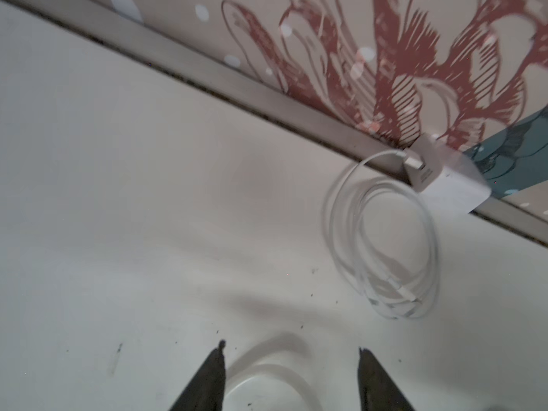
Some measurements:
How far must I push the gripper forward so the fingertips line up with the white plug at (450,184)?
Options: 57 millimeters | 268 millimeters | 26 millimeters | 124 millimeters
124 millimeters
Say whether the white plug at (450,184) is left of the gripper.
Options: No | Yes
No
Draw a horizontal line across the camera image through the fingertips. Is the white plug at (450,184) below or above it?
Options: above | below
above
